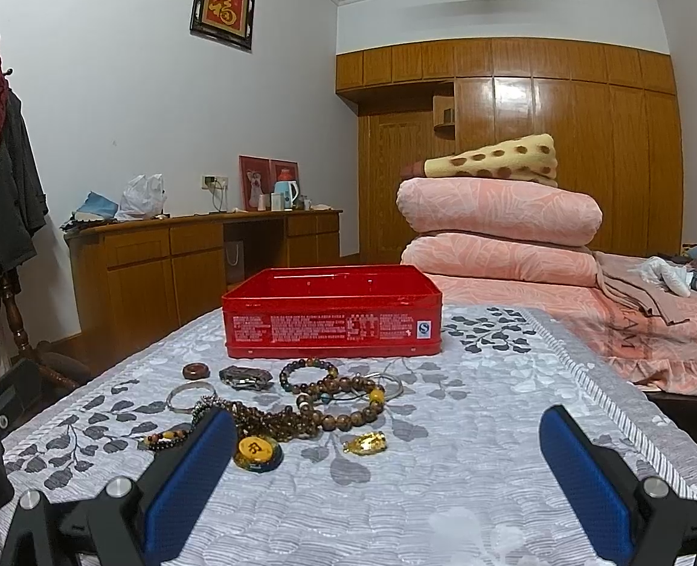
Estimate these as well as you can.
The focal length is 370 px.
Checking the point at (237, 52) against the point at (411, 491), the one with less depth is the point at (411, 491).
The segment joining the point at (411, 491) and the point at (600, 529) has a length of 15 cm.
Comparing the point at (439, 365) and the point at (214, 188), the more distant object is the point at (214, 188).
